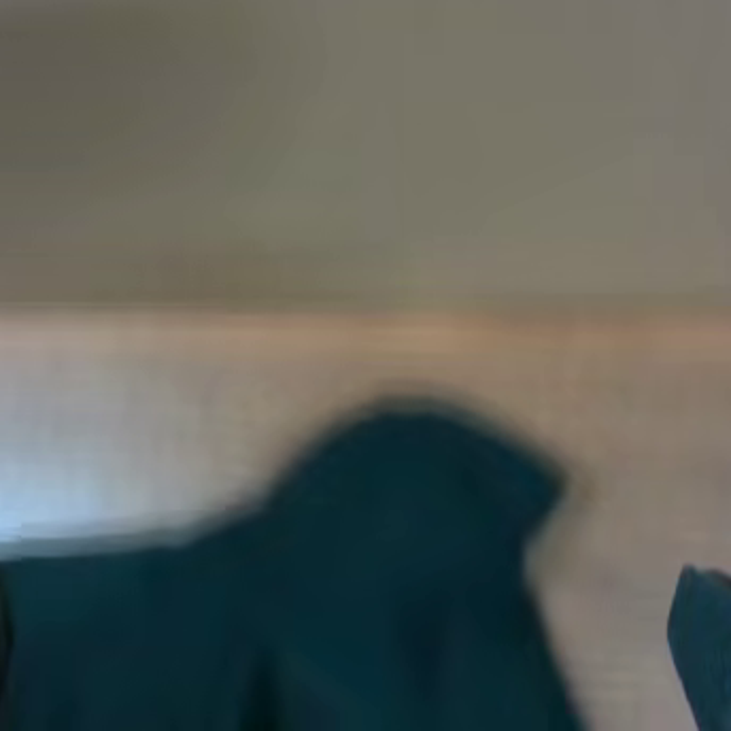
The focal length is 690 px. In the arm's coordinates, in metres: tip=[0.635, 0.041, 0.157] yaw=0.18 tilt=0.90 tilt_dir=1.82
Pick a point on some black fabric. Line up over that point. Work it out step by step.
Black fabric: pixel (341, 615)
Going straight down, the gripper lands at: (395, 655)
Gap right in the image ≈ -0.019 m
Gap up in the image ≈ 0.014 m
Image right, in the arm's axes = (cos(yaw), sin(yaw)) = (cos(0.18), sin(0.18)) = (0.984, 0.179)
Image up, in the arm's axes = (-sin(yaw), cos(yaw)) = (-0.179, 0.984)
Move = gap right · image right + gap up · image up = -0.019 · (0.984, 0.179) + 0.014 · (-0.179, 0.984) = (-0.021, 0.010) m
Target = tip + move = (0.635, 0.041) + (-0.021, 0.010) = (0.614, 0.051) m
Length of the move = √((-0.021)² + 0.010²) = 0.023 m
Lined up to begin with (within 0.02 m)? 0.023 ≥ 0.02, so no
